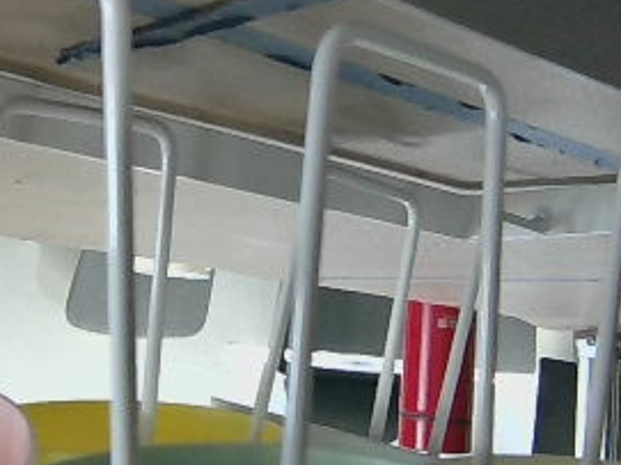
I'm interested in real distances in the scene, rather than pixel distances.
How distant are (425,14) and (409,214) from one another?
163mm

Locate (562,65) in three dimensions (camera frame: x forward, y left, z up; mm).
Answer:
(151, -35, 23)

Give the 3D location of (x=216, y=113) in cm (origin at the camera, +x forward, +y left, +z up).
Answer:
(25.6, 2.3, 2.9)

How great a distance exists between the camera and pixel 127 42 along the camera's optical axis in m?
0.131

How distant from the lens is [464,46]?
18.6 cm

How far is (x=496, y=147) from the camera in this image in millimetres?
181

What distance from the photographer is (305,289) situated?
148 mm

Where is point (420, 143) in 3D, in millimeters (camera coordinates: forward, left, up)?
(276, -28, 23)

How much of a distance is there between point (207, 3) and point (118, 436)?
78 millimetres

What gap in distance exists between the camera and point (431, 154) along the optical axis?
28.9 centimetres

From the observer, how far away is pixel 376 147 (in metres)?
0.283

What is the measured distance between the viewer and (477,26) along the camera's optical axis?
0.453 feet

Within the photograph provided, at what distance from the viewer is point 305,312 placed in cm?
14.7

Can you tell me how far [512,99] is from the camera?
22.5 cm

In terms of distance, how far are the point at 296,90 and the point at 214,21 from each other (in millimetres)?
47
